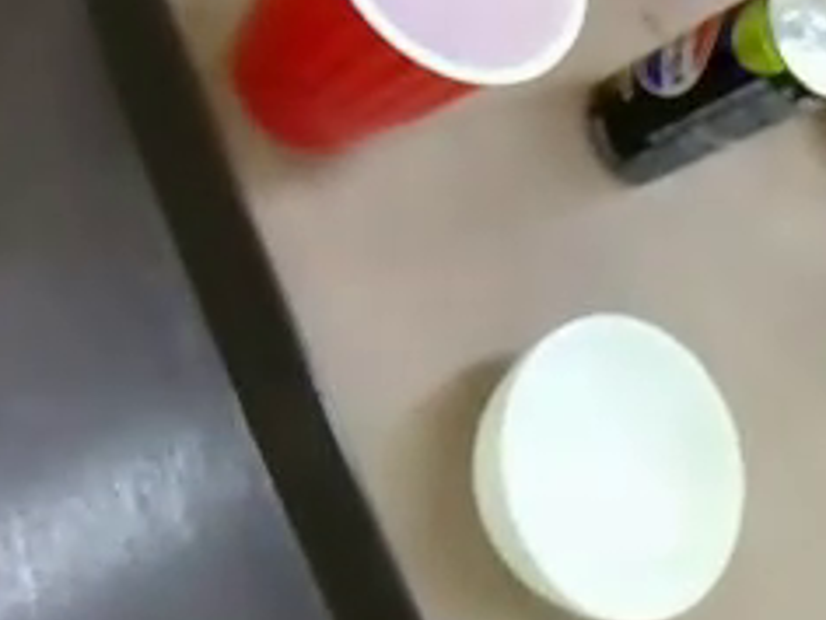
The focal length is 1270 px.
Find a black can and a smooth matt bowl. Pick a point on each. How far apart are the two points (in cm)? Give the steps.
Black can: pixel (782, 54), depth ≈ 45.1 cm
Smooth matt bowl: pixel (610, 474), depth ≈ 45.6 cm
Offset across the image ≈ 16.8 cm
Depth offset = 45.6 - 45.1 = 0.5 cm
Straight-line distance = sqrt(offset across the image^2 + depth offset^2) = sqrt(16.8^2 + 0.5^2) = 16.8 cm
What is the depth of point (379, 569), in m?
0.414
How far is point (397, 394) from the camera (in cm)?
45.8
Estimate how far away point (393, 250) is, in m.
0.466
